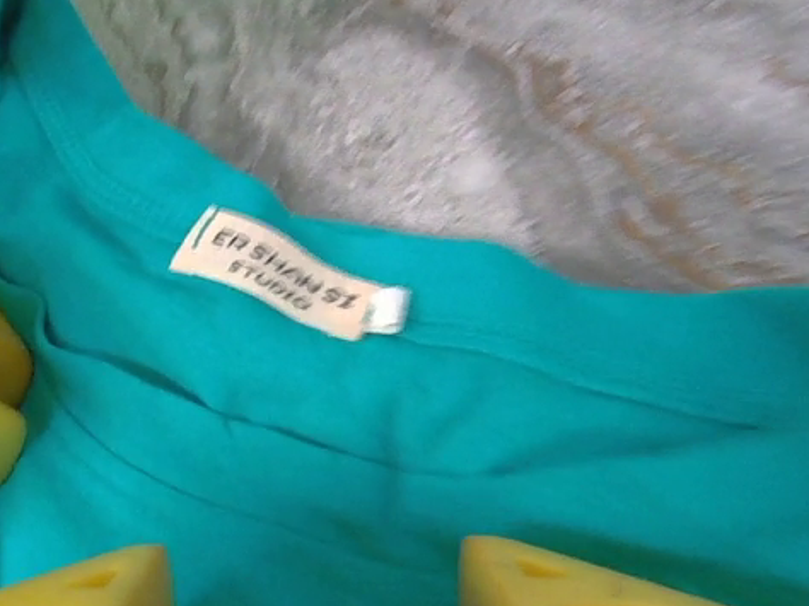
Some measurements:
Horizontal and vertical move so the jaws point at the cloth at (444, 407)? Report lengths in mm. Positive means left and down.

[-22, -9]

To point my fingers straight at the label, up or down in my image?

up

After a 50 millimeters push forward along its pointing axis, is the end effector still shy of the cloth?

No

